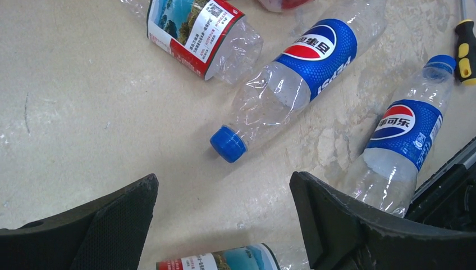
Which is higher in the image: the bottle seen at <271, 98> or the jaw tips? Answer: the bottle seen at <271, 98>
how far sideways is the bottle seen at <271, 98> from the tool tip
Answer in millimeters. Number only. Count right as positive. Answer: 35
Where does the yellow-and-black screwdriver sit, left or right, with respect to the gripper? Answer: right
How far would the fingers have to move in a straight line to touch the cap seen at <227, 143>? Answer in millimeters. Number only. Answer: 55
